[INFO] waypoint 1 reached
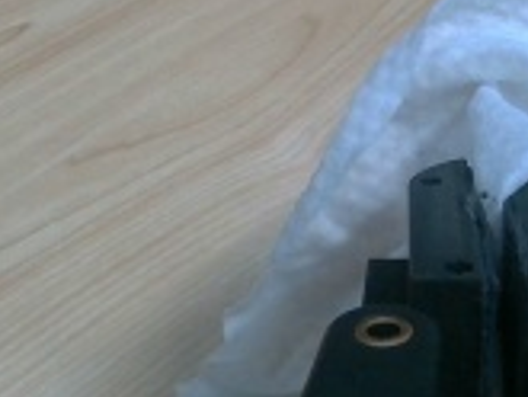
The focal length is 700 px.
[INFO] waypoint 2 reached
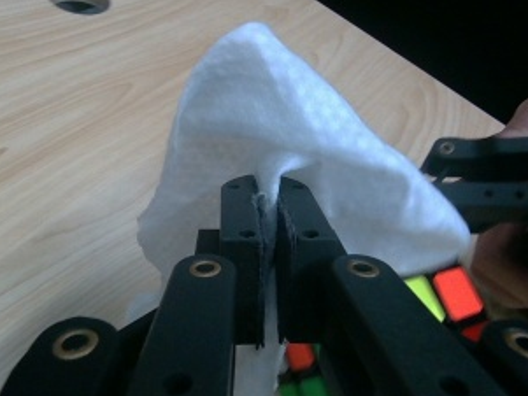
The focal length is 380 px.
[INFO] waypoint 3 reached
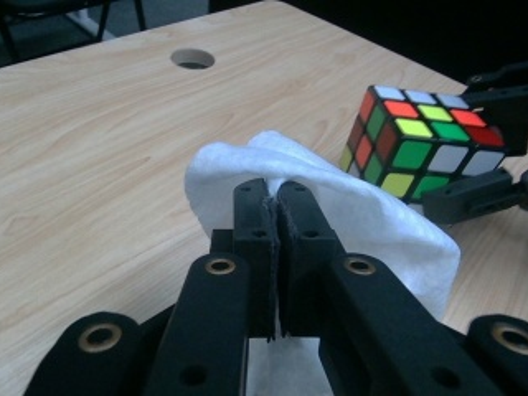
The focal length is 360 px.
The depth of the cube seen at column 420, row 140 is 17.6 centimetres.
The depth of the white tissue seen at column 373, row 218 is 11.1 centimetres.
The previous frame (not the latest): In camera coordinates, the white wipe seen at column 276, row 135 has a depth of 10.2 centimetres.
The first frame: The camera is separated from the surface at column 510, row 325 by 8.1 centimetres.
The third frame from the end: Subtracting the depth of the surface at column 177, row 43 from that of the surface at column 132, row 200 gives -3.7 centimetres.
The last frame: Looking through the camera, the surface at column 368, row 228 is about 11.3 centimetres away.
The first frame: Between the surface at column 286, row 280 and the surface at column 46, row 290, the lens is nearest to the surface at column 286, row 280.
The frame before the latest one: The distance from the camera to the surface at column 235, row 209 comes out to 9.1 centimetres.
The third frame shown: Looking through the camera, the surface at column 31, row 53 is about 131.1 centimetres away.
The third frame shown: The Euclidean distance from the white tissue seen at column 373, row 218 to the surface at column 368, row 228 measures 0.4 centimetres.
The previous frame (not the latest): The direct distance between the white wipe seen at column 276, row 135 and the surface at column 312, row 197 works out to 1.9 centimetres.
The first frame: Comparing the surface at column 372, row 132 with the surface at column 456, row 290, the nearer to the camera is the surface at column 456, row 290.
